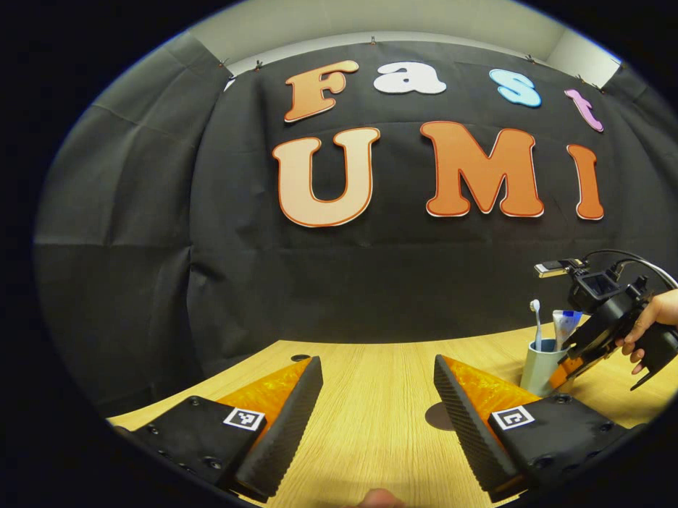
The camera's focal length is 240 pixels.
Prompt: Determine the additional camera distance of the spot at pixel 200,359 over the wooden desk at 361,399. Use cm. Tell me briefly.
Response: It's 15.5 cm farther away.

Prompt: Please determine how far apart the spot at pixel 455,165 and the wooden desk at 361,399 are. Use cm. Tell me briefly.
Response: Straight line: 70.8 cm.

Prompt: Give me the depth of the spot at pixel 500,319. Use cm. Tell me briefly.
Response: 55.7 cm or so.

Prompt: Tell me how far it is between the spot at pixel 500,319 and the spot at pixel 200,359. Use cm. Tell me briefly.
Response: It's about 93.6 cm.

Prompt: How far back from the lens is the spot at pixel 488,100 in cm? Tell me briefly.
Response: About 50.0 cm from the camera.

